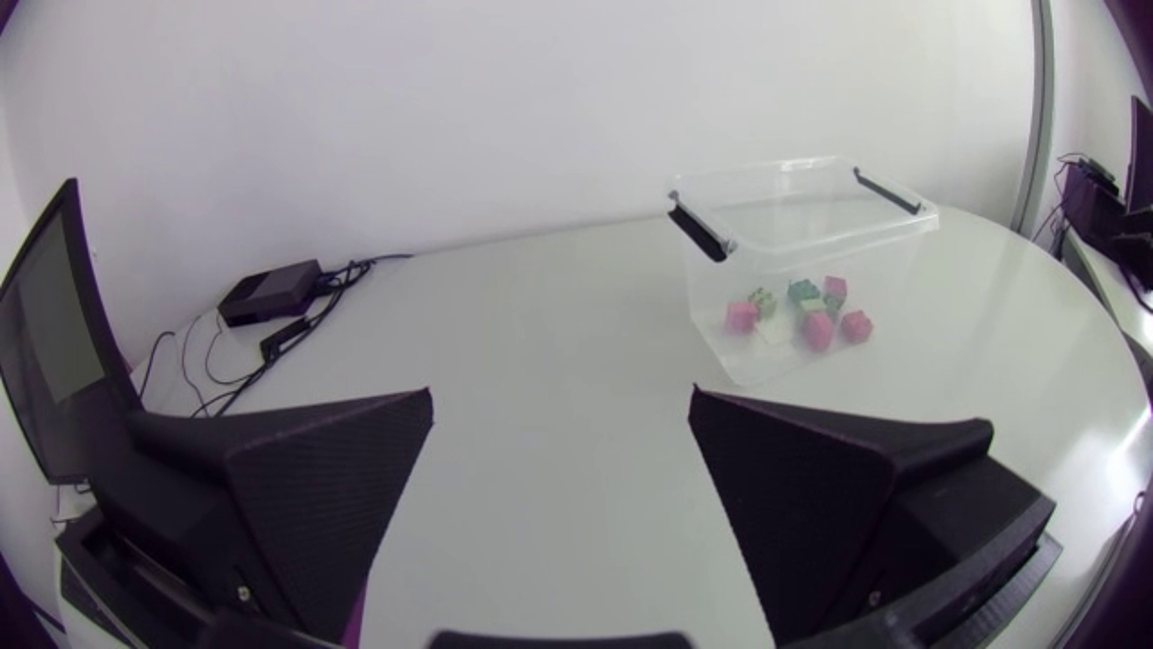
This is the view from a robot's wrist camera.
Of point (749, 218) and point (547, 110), point (547, 110) is higher.
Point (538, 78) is 27.8 centimeters above the table.
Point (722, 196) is 14.8 centimeters above the table.
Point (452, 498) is 0.0 centimeters above the table.
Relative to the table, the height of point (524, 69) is 29.7 centimeters.
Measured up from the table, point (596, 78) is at 26.4 centimeters.
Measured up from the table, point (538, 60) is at 30.8 centimeters.
